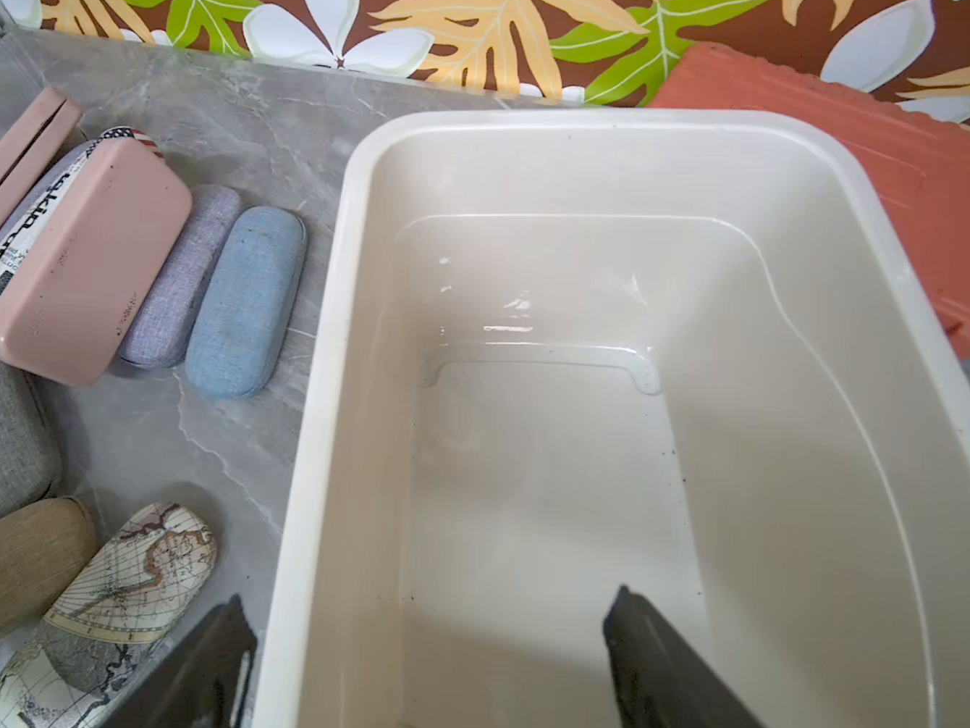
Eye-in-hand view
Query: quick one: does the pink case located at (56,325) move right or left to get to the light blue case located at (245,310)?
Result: Right
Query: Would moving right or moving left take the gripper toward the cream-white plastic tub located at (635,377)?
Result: Right
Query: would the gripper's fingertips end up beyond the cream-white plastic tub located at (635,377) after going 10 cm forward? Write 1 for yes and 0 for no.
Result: 0
